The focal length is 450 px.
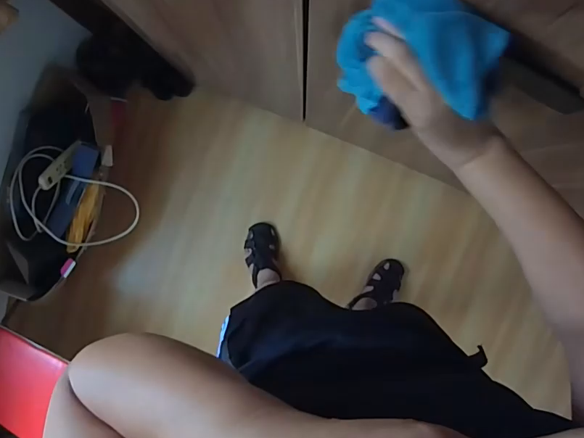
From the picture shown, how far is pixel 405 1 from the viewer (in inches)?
13.39

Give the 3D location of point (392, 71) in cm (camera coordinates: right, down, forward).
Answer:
(8.8, -12.7, 36.7)

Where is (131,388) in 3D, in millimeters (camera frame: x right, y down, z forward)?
(-88, 94, 224)

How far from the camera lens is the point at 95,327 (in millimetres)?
1534

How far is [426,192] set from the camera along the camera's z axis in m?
1.506

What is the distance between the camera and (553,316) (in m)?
0.365

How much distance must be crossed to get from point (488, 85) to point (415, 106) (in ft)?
0.229

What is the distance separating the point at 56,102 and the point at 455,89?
1222 mm

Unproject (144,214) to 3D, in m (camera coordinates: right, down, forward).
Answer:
(-0.515, -0.014, 1.511)

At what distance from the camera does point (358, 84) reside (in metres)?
0.426

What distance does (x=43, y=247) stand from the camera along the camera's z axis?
48.36 inches

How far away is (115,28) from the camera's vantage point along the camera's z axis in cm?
134.2

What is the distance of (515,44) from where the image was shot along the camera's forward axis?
13.80 inches

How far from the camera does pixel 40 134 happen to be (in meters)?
1.178
